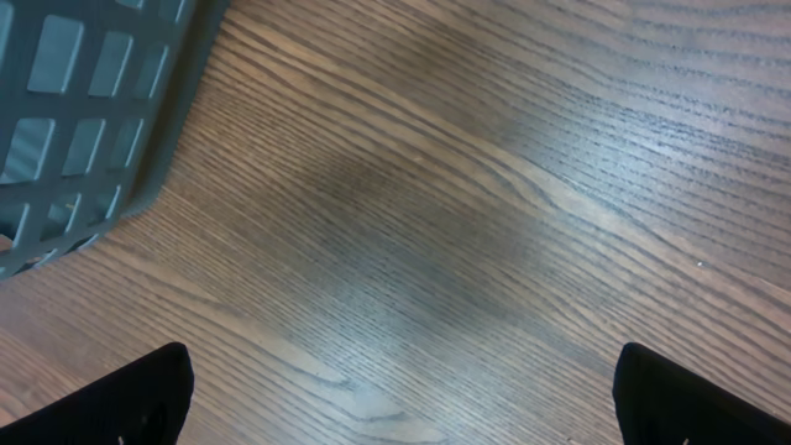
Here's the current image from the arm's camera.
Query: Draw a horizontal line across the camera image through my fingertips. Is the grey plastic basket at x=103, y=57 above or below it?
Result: above
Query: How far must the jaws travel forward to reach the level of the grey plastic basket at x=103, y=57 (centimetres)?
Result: roughly 10.2 centimetres
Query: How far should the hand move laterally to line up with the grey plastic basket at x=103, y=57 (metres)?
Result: left: 0.118 metres
